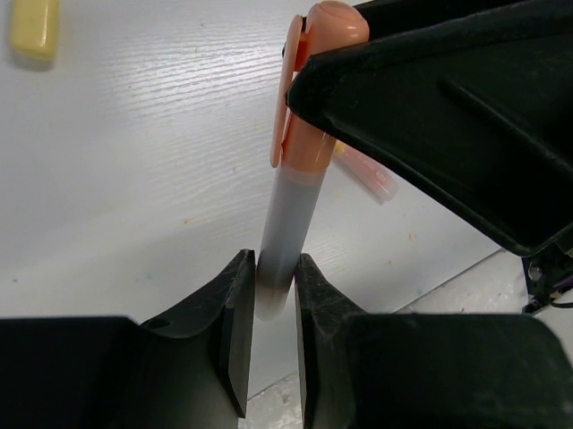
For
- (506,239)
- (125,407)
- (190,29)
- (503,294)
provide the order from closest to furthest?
1. (125,407)
2. (506,239)
3. (190,29)
4. (503,294)

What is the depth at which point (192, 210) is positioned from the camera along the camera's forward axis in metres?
0.272

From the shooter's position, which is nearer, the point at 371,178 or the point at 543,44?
the point at 543,44

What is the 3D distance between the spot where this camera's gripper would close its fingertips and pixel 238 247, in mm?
145

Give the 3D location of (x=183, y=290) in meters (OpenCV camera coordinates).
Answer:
(-0.082, 0.055, 0.271)

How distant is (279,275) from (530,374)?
0.108 meters

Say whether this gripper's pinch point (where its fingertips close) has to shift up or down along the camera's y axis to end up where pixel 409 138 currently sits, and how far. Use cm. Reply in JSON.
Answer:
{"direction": "up", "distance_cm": 3.7}

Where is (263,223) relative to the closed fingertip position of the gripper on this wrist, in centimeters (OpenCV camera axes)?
(-1.6, -1.2, 15.0)

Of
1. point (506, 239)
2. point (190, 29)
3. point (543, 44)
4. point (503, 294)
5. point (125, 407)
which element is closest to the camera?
point (125, 407)

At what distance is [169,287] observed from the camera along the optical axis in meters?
0.266

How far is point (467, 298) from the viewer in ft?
1.358

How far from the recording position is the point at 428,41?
0.077 m

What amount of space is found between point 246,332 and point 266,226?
3.8 cm

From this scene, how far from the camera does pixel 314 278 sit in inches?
4.24

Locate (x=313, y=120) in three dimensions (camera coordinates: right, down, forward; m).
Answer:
(0.006, -0.025, 0.089)

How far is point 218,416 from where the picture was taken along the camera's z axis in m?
0.078

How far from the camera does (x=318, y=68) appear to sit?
0.083m

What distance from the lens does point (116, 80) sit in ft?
0.810

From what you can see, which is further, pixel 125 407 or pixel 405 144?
pixel 405 144

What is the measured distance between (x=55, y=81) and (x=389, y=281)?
0.332 metres

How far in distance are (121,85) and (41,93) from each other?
49 mm

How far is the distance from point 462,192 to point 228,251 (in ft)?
0.706

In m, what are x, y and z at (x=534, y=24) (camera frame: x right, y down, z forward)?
(0.052, -0.041, 0.073)

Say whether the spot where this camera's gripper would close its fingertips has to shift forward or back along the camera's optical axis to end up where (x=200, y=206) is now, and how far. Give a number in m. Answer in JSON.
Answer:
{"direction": "forward", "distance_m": 0.125}

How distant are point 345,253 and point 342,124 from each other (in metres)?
0.258

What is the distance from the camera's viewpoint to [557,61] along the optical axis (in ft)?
0.252

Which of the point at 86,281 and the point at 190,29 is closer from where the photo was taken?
the point at 86,281
